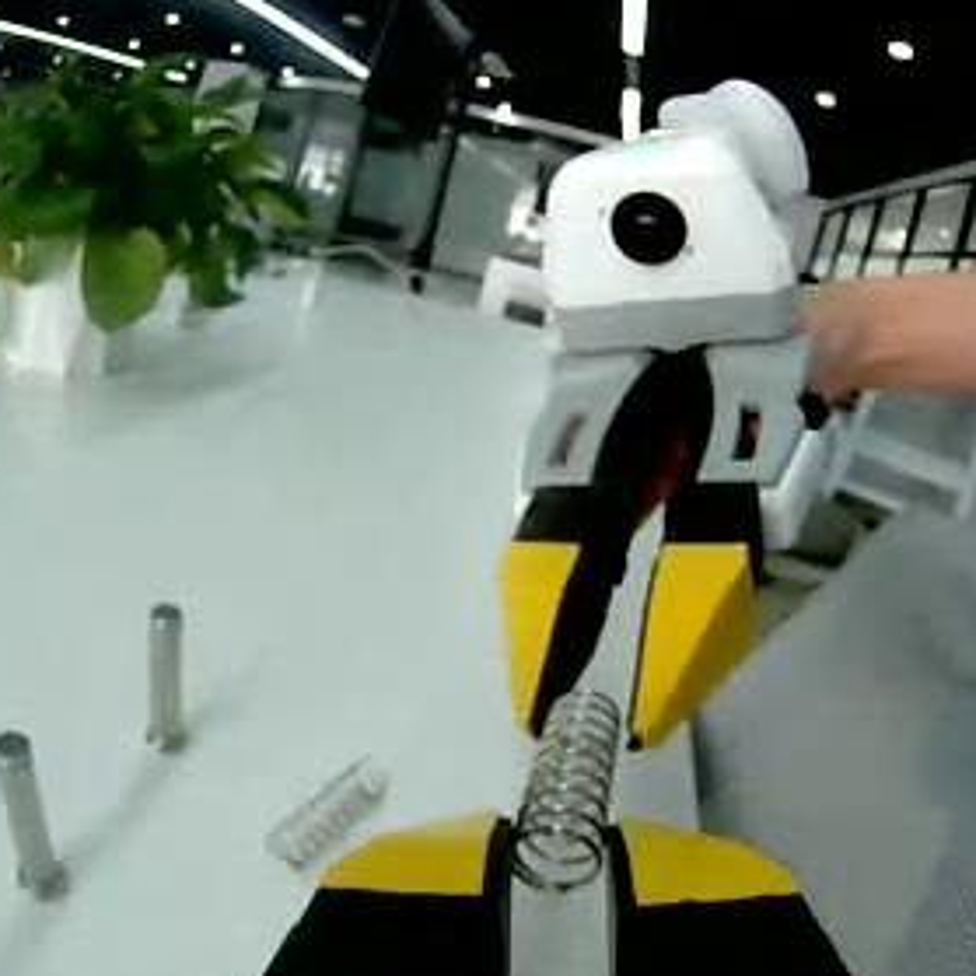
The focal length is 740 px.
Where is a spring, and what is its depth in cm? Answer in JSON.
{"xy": [561, 823], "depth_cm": 11.5}
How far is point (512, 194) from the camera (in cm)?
581.0
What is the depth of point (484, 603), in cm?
41.9
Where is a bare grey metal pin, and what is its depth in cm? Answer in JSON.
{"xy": [40, 872], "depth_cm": 15.8}
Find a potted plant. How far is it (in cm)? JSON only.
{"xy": [103, 183], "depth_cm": 46.6}
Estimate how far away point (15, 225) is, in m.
0.46
